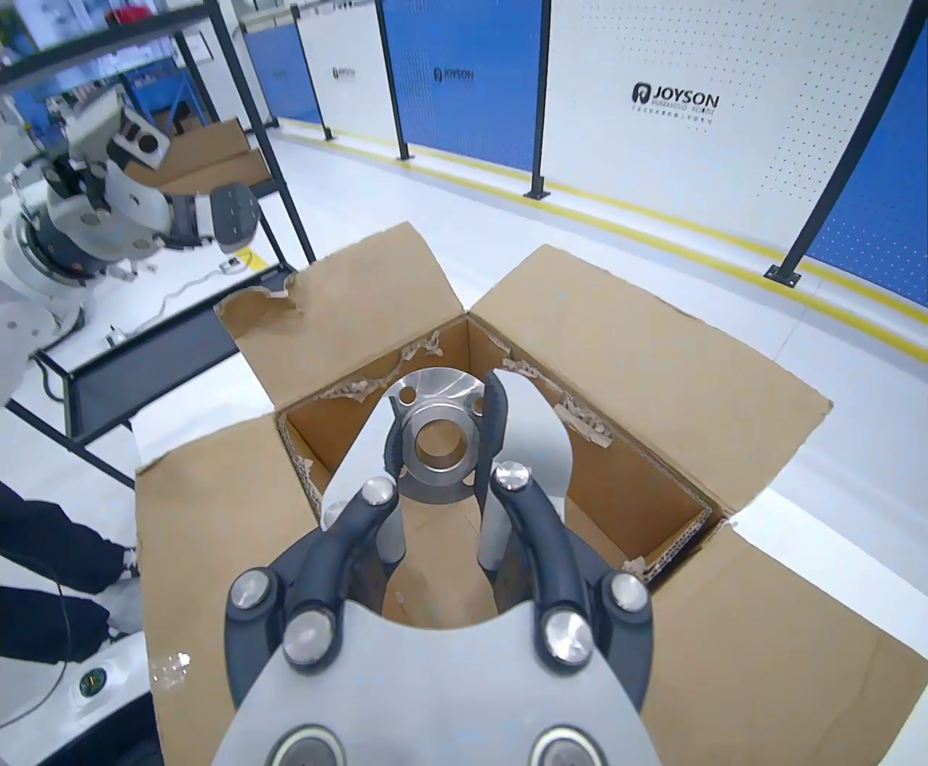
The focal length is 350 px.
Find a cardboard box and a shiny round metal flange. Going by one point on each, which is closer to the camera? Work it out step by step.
Cardboard box: at (678, 418), depth ≈ 27.7 cm
Shiny round metal flange: at (449, 394), depth ≈ 13.1 cm
Depths: 13.1 < 27.7
Closer to the camera: shiny round metal flange
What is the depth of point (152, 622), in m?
0.212
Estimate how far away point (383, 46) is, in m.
2.446
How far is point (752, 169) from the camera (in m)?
1.452
